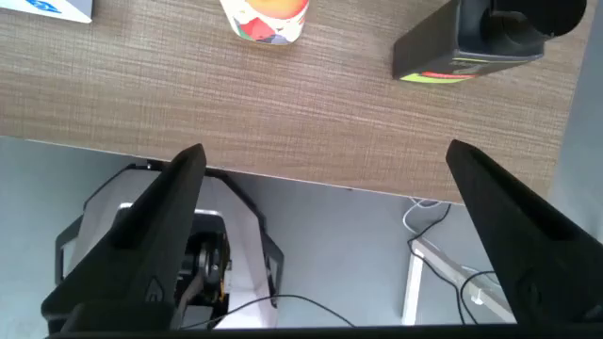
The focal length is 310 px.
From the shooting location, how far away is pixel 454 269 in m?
0.861

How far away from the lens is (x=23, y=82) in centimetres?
25.4

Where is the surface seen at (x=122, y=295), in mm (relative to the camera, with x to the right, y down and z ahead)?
(-37, 26, 63)

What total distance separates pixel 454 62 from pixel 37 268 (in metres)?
1.267

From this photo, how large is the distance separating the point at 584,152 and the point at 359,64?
1.264 meters

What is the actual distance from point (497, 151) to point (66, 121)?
399 mm

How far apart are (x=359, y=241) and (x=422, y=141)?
0.837 meters

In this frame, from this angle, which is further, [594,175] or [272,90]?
[594,175]

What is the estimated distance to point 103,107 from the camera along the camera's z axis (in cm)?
26.1

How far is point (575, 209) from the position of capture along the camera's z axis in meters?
1.121

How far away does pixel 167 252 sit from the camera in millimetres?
85

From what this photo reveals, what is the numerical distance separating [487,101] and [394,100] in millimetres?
94

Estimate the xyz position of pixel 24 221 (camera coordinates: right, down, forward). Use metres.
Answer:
(-0.877, 0.170, 0.965)

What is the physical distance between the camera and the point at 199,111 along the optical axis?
0.270 meters

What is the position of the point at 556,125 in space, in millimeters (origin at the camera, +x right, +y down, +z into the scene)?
(256, -43, 305)

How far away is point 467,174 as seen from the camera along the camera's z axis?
112 mm

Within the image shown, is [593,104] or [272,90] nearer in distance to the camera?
[272,90]

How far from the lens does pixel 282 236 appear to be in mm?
1050

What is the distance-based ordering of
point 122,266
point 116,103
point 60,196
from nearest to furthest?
point 122,266 < point 116,103 < point 60,196

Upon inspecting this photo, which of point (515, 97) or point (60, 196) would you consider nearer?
point (515, 97)

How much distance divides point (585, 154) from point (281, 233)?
1125mm

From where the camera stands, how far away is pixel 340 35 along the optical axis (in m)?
0.275

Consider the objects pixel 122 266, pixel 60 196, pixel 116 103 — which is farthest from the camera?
pixel 60 196
